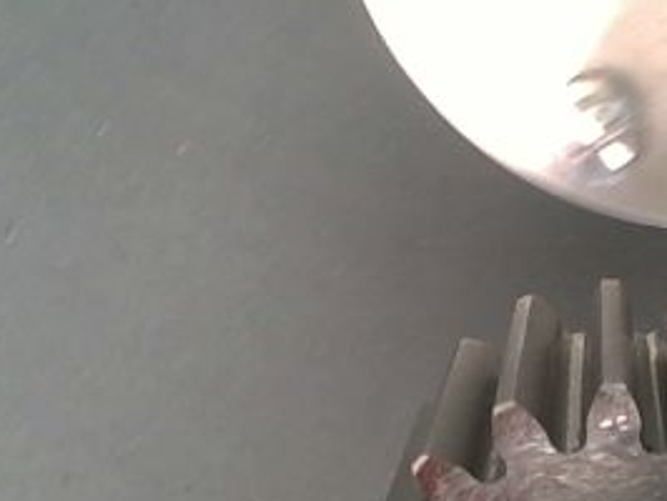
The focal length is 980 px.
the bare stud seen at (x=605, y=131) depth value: 6.5 inches.
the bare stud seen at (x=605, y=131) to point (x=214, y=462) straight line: 4.1 inches.
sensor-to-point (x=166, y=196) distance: 7.5 inches.
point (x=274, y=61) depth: 7.1 inches.
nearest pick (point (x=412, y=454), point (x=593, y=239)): Point (x=412, y=454).
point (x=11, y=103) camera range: 7.5 inches.
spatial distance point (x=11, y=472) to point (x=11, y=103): 3.1 inches.
